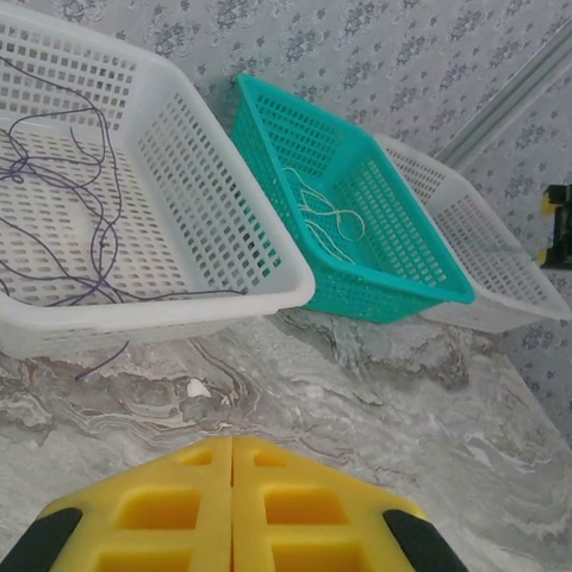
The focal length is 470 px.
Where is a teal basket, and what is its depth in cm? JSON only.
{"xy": [371, 285], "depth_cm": 48.1}
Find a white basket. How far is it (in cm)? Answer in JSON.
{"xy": [199, 229], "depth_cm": 46.8}
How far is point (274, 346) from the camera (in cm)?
47.5
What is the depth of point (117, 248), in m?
0.440
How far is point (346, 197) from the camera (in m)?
0.736
